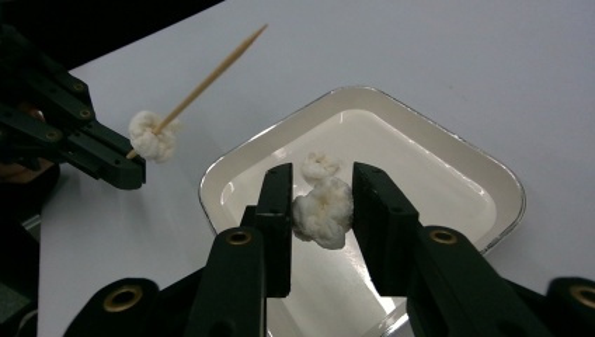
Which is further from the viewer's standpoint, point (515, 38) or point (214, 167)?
point (515, 38)

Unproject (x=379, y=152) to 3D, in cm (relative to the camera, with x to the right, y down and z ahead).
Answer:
(5.7, -1.1, 20.9)

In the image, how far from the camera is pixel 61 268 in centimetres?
20.8

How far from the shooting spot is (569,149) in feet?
0.597

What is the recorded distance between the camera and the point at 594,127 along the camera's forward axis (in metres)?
0.188

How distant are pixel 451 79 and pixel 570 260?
0.501 ft

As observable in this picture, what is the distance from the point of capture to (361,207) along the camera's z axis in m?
0.088

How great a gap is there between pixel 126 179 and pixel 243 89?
154mm

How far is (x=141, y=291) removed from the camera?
5.7cm

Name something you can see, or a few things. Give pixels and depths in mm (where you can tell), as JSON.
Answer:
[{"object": "pale table", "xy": [455, 56], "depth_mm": 261}, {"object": "wooden skewer", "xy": [211, 75]}, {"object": "white fluffy ball", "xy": [323, 211], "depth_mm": 88}, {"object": "white tray", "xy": [449, 150], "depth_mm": 187}, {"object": "smaller white ball", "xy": [317, 166], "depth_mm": 199}]

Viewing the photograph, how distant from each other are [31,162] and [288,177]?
0.185 meters

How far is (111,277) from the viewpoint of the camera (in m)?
0.195

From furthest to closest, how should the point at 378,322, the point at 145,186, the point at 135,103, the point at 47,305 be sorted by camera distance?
the point at 135,103 > the point at 145,186 > the point at 47,305 > the point at 378,322

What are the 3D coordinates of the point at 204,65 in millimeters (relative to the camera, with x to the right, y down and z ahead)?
(-108, -119, 353)

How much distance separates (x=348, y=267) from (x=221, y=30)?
14.28 inches

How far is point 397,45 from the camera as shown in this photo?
292 mm

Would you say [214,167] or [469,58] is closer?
[214,167]

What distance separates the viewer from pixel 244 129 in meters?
0.261
